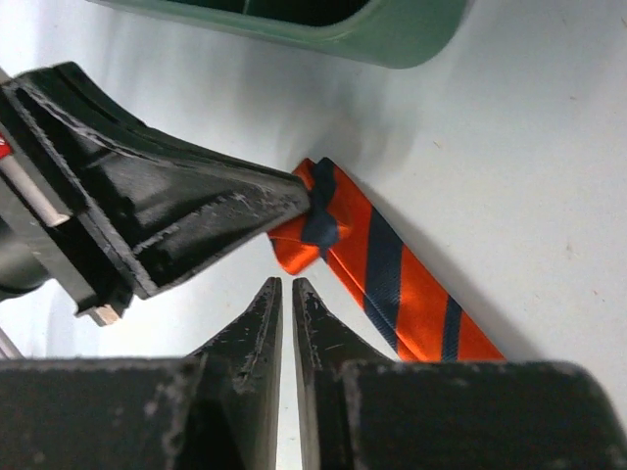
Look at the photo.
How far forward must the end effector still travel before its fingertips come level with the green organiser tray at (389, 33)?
6.8 cm
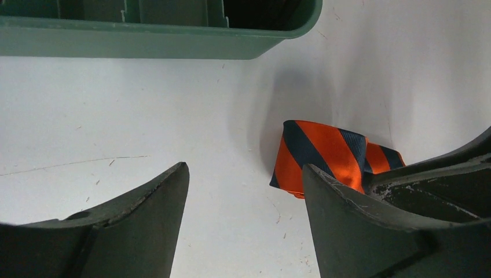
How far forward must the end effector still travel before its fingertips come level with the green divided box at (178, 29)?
5.7 cm
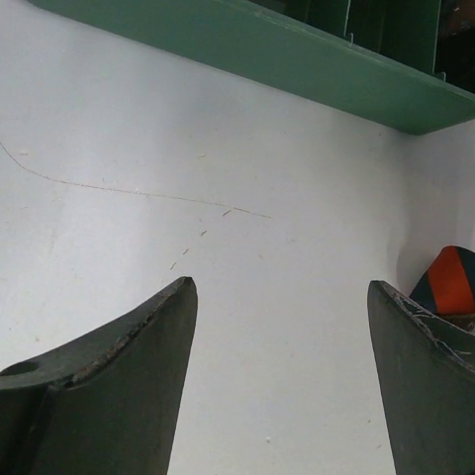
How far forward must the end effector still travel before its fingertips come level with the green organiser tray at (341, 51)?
12.3 cm
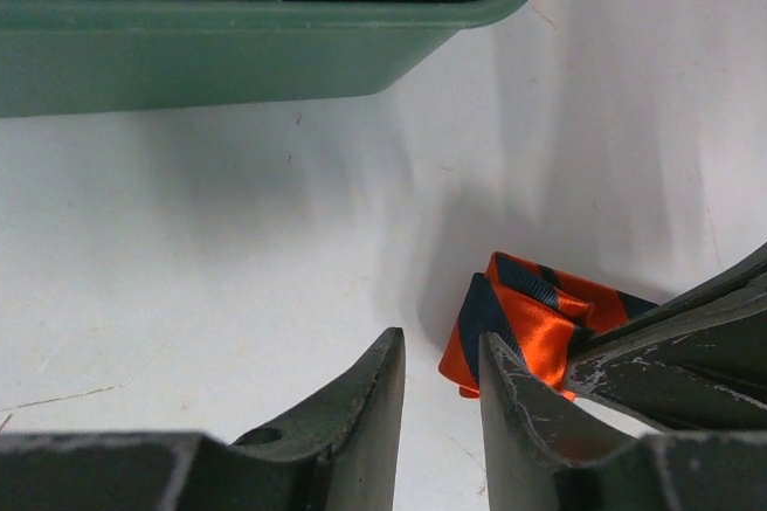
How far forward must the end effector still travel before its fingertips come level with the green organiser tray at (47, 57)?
1.6 cm
